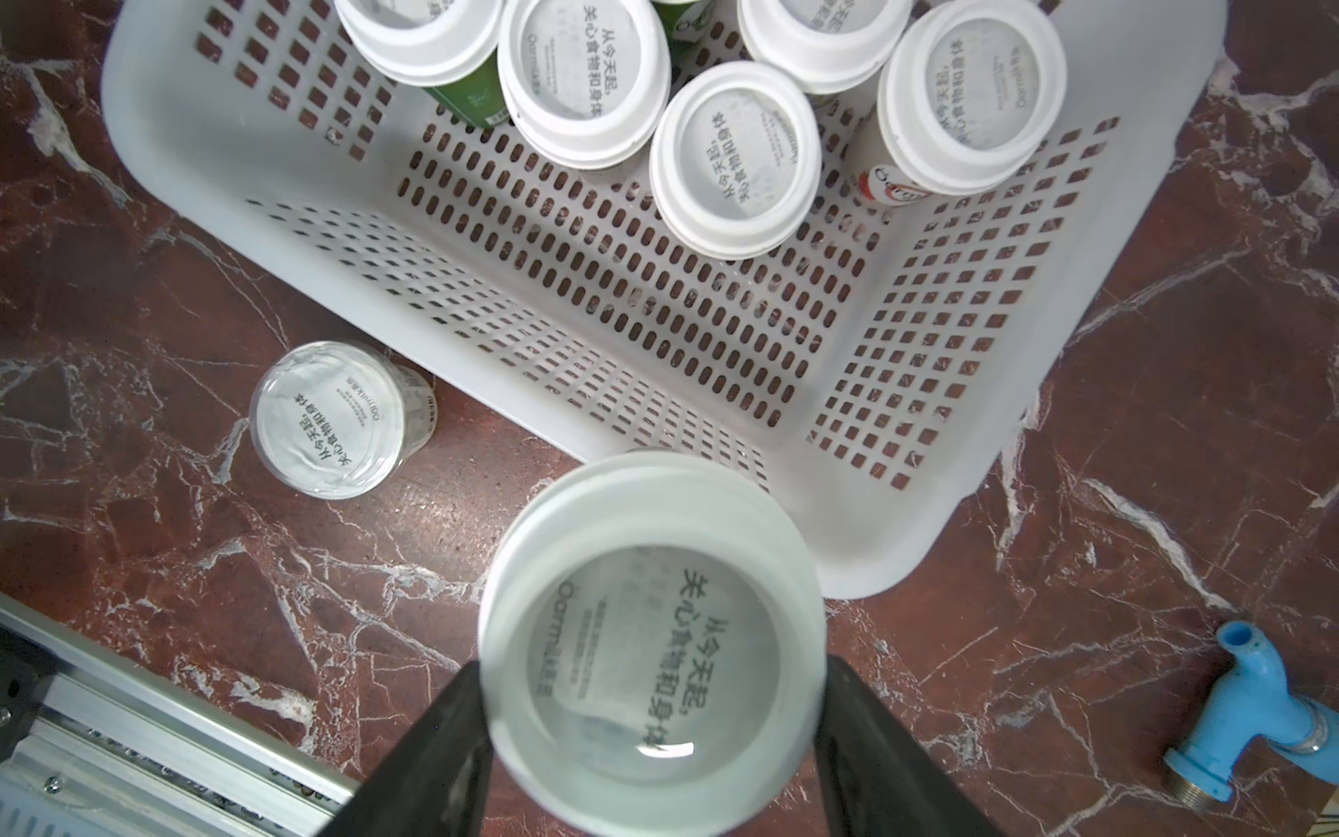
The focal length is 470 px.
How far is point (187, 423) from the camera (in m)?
0.28
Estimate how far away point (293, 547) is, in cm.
28.9
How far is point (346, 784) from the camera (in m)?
0.30
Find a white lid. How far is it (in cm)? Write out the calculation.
Pixel: (653, 609)
Edges: (478, 644), (826, 644)
Size in the image = 826 − 478 = 348 px
Real size ≈ 6.3 cm
Depth = focal length × real size ÷ size in the image = 470 × 6.3 ÷ 348 = 8.5 cm
